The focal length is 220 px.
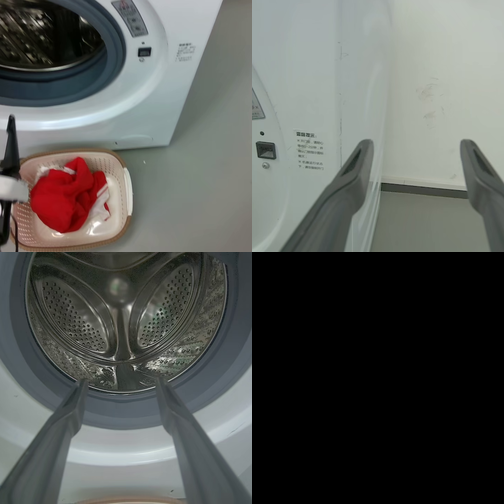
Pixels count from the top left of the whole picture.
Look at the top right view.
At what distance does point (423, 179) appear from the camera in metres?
0.974

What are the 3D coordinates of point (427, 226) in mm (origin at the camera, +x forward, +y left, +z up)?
(795, -185, -380)

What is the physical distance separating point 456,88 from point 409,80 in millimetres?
183

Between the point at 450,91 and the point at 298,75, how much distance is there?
0.699 metres

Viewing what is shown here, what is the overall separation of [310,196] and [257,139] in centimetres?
9.8

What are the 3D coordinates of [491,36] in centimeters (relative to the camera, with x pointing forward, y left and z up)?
(74.6, -40.5, 32.5)

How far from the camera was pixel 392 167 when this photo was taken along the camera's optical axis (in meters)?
0.986

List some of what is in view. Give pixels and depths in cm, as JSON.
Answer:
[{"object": "white wall", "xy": [487, 73], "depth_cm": 78.8}]

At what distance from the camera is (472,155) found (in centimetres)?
9.4

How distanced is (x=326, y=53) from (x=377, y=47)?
23.1 cm

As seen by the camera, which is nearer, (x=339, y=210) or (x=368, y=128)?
(x=339, y=210)

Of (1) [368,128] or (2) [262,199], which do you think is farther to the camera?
(1) [368,128]

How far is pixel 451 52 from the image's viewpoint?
2.600 feet

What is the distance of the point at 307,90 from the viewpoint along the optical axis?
24.7 centimetres

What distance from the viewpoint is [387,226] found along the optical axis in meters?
0.808

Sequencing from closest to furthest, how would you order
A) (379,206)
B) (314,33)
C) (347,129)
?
(314,33), (347,129), (379,206)

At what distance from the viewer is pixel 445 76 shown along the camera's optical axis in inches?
32.36

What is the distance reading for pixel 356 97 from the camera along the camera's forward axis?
0.312 metres
